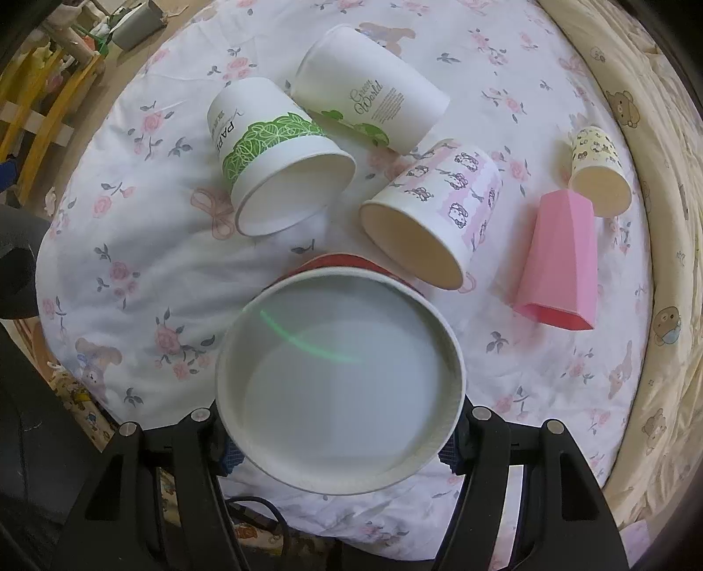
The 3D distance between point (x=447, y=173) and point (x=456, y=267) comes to 48mm.
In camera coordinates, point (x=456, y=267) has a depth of 122mm.
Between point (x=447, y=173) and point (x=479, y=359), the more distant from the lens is point (x=479, y=359).
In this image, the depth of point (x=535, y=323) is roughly 178mm.
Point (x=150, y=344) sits 166mm from the camera.
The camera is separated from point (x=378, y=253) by 174mm.
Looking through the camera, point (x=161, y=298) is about 165mm away.
